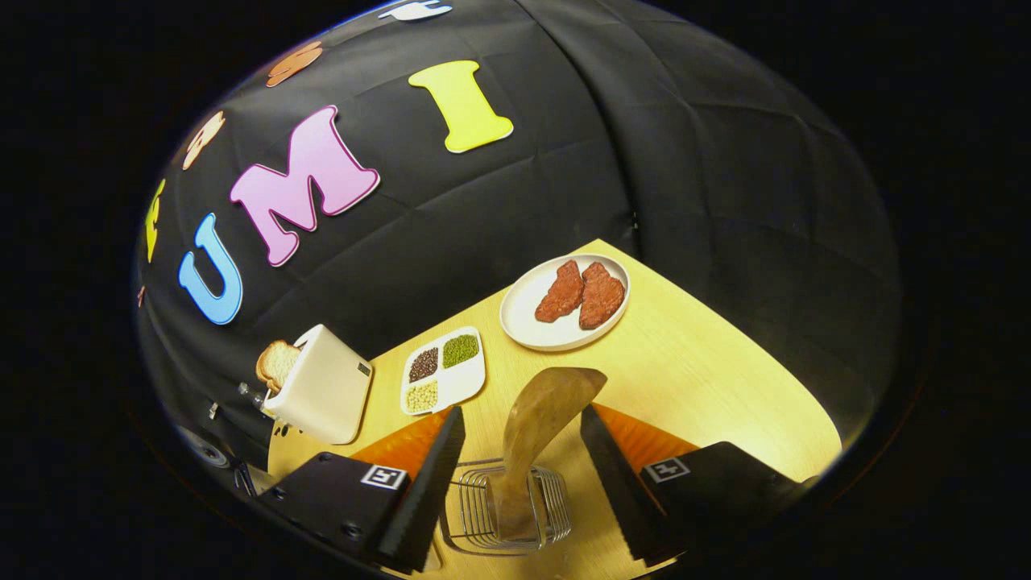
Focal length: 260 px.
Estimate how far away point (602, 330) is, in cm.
28.5
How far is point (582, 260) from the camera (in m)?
0.408
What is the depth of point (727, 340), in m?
0.208
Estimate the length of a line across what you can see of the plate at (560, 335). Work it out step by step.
True size ~ 19.3 cm
Edges: (502, 324), (629, 281)
Size in the image = sqrt((629 - 502)**2 + (324 - 281)**2) = 134 px
